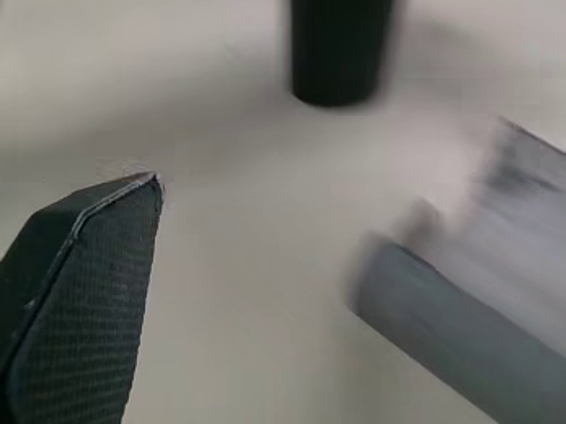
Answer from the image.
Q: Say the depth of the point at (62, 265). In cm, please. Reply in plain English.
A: The depth is 7.0 cm.
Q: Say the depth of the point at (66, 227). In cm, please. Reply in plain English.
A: The depth is 7.5 cm.
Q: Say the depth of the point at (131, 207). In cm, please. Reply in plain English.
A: The depth is 9.2 cm.
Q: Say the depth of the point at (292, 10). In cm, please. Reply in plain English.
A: The depth is 32.8 cm.
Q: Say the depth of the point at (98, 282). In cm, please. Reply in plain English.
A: The depth is 7.8 cm.
